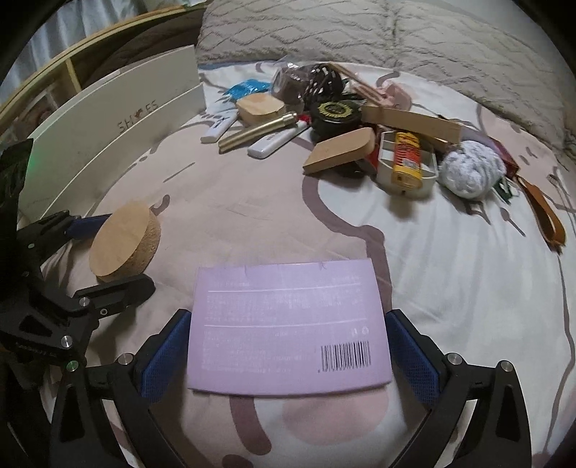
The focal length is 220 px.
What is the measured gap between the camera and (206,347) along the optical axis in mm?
92

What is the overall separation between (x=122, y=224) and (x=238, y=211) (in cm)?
9.0

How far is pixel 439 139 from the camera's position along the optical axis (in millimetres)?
133

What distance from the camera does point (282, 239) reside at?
0.13m

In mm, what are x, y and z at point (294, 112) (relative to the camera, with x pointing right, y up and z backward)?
(5, 131, -187)

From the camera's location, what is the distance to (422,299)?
0.10 m

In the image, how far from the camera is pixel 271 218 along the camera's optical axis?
0.14 metres

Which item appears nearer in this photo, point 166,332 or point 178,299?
point 166,332

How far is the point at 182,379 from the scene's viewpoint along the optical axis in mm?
87

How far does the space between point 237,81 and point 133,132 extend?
0.870 feet

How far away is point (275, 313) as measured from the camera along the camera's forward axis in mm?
101

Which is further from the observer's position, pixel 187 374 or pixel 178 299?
pixel 178 299

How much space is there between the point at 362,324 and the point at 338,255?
0.04 metres

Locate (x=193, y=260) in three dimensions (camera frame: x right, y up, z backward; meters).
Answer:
(-0.059, -0.007, -0.126)

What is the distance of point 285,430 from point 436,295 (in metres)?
0.10

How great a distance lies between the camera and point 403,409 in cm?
7.2

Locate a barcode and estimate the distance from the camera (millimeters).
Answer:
(346, 356), 87 millimeters

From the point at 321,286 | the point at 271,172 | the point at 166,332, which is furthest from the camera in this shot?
the point at 271,172
